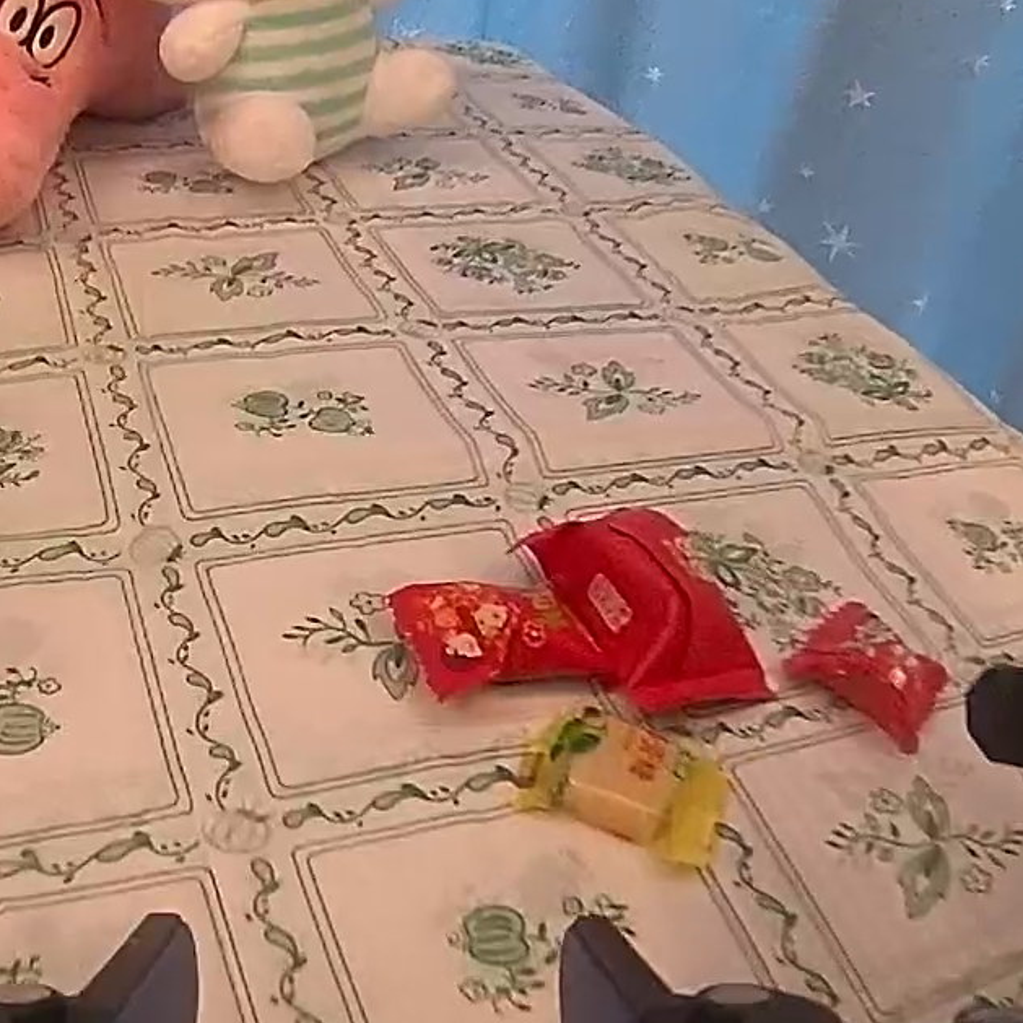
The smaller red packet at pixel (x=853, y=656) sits 281 mm from the camera.
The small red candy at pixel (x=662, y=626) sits 272 mm from the camera.
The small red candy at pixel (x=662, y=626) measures 30 mm across.
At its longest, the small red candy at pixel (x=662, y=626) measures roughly 53 mm.
